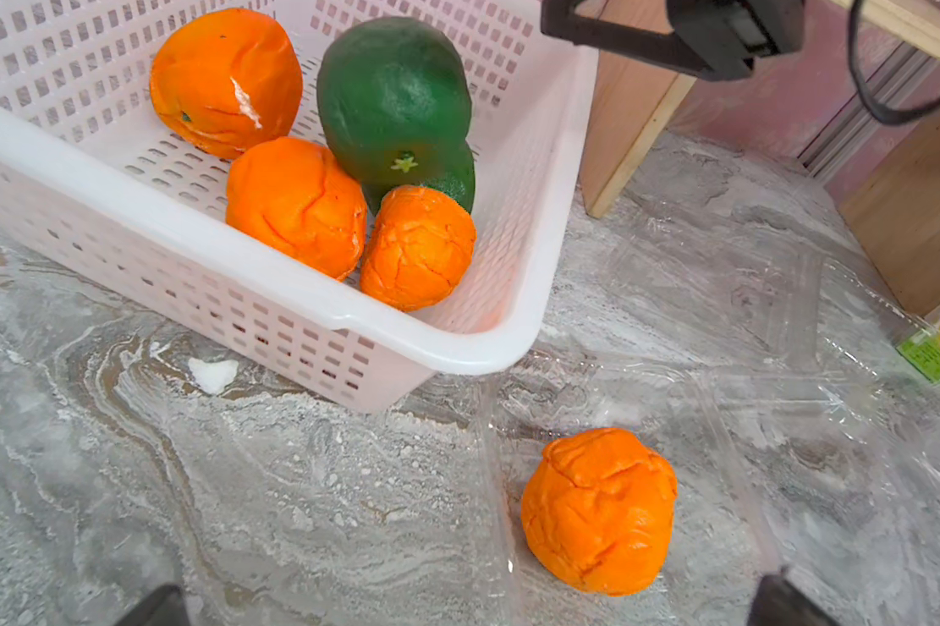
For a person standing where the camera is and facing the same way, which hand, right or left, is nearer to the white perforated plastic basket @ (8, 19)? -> left
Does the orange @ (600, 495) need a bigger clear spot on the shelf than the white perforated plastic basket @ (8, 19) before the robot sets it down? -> no
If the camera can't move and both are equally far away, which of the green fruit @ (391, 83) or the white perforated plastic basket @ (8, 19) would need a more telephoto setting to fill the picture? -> the green fruit
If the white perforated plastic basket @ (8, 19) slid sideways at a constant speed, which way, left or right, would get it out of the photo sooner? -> left
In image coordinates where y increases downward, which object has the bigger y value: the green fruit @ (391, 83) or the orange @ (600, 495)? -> the orange
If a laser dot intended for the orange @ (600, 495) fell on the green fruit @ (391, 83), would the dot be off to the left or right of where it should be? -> left
